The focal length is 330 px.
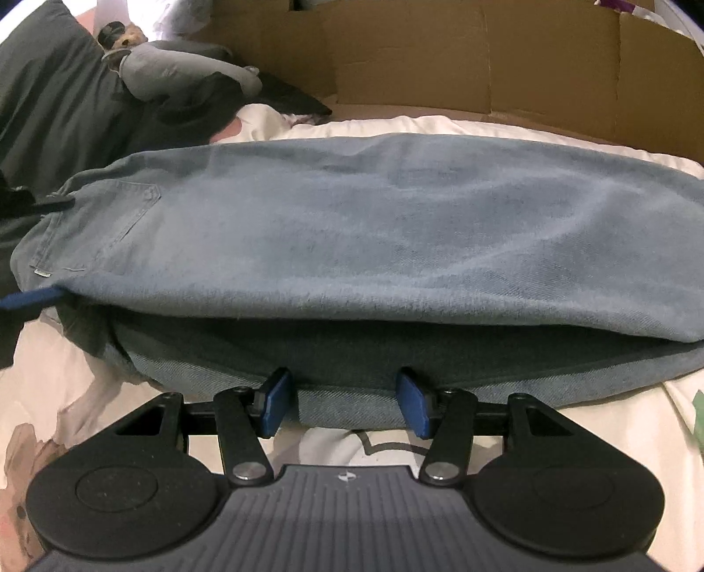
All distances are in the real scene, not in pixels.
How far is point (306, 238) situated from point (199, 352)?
0.390 ft

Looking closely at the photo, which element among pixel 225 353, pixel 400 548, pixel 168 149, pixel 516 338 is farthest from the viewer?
pixel 168 149

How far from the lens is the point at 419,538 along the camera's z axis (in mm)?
43

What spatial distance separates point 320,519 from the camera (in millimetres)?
47

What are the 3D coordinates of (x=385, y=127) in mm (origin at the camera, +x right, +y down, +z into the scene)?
(42, -226, 378)

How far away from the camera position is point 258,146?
33.2 cm

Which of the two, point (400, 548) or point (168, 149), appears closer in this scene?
point (400, 548)

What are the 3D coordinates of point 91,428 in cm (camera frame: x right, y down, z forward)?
(-21.3, 10.2, 19.0)

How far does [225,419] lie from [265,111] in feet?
1.49

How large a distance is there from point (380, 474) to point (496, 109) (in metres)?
0.53

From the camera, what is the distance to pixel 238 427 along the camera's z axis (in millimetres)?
73

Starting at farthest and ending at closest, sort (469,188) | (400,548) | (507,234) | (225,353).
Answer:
1. (469,188)
2. (507,234)
3. (225,353)
4. (400,548)

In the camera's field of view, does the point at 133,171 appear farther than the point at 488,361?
Yes

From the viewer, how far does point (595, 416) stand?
4.91 inches

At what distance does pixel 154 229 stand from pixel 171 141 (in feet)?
0.51

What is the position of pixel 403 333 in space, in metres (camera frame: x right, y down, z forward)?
(0.022, 0.013, 0.140)

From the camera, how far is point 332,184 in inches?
11.09

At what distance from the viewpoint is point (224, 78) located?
0.37 meters

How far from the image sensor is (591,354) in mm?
128

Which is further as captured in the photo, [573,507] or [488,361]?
[488,361]

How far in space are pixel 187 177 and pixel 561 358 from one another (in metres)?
0.41

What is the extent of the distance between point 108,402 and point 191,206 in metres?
0.21

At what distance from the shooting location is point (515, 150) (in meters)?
0.27
